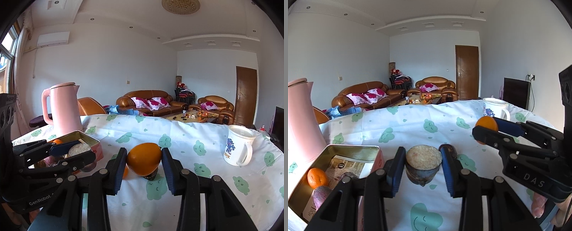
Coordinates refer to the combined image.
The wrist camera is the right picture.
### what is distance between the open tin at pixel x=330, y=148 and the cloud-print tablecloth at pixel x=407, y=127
approx. 24.6 cm

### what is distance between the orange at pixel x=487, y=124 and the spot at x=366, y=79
approx. 367.3 cm

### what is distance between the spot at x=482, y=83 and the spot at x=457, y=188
approx. 439.2 cm

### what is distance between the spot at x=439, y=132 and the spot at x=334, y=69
approx. 291.0 cm

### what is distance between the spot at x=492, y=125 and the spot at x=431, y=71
approx. 431.2 cm

